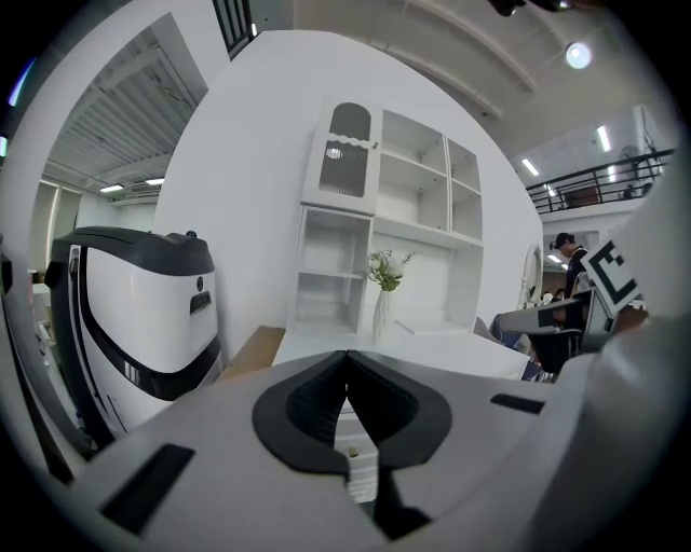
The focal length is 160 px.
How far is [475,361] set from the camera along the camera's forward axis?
18.67 inches

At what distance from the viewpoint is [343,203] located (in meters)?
0.601

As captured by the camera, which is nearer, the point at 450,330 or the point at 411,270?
the point at 450,330

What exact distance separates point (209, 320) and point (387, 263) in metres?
0.739

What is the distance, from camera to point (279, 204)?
79.6 cm

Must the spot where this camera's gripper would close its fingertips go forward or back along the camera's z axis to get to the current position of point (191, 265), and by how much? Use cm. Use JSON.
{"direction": "forward", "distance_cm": 31.1}

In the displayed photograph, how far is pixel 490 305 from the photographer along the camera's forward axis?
1.155 m

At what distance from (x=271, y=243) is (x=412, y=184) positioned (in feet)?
2.854

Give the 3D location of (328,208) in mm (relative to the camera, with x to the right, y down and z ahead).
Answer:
(-60, -253, 606)

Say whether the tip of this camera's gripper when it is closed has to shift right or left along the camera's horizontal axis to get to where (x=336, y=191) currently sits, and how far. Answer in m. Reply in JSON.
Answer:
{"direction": "left", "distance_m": 0.039}

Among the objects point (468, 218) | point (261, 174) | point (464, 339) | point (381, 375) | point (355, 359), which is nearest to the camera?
point (381, 375)

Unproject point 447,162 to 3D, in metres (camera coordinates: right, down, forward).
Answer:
(0.569, -0.617, 0.710)

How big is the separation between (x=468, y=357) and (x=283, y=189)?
1.162 metres

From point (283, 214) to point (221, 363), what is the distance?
81.5 cm

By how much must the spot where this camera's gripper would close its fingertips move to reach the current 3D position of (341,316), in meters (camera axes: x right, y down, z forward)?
(-0.022, 0.179, 0.763)

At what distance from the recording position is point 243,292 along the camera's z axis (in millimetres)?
789

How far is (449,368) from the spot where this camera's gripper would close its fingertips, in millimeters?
537

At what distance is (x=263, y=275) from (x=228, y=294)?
0.765 feet

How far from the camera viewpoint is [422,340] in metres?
0.673

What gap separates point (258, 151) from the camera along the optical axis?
752mm

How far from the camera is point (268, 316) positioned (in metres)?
0.822

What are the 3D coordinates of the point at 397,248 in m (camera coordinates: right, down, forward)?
(0.317, -0.151, 0.937)

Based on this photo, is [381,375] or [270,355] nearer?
[381,375]

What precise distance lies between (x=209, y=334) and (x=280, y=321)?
0.361 metres

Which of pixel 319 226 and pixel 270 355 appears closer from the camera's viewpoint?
pixel 270 355

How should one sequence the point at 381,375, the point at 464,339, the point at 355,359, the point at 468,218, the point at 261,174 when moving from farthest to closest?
the point at 468,218, the point at 261,174, the point at 464,339, the point at 355,359, the point at 381,375

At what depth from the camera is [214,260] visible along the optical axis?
0.748m
